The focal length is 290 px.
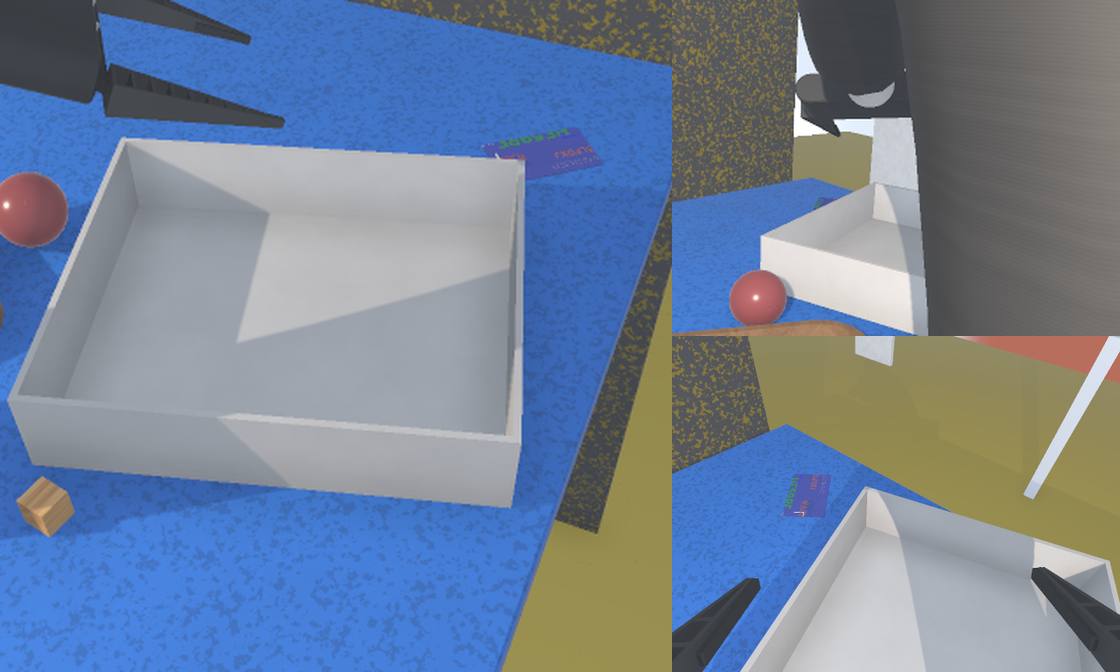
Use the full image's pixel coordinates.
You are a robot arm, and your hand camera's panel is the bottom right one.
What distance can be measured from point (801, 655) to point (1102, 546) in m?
1.785

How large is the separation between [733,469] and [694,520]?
4.05 inches

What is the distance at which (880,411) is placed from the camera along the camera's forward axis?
7.985 ft

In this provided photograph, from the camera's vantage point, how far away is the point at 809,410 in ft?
7.634

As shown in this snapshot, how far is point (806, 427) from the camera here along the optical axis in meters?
2.145

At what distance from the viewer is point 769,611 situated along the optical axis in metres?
0.281

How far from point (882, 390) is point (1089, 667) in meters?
2.777

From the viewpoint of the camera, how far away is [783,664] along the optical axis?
0.241m

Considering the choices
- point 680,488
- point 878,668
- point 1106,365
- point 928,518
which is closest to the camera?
point 878,668

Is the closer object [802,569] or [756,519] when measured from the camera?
[802,569]

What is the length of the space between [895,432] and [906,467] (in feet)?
1.433

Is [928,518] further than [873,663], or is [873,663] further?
[928,518]

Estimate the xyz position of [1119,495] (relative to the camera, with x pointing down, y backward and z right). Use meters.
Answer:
(-0.061, -1.923, 1.481)

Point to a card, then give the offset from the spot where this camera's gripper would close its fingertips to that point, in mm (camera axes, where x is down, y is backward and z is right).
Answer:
[807, 496], offset (-40, -282, -122)

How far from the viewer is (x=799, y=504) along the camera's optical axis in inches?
15.20

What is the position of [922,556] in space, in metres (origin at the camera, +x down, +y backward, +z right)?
(0.061, -0.342, 0.031)

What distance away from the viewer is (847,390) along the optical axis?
2.677 m

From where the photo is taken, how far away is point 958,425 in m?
2.390
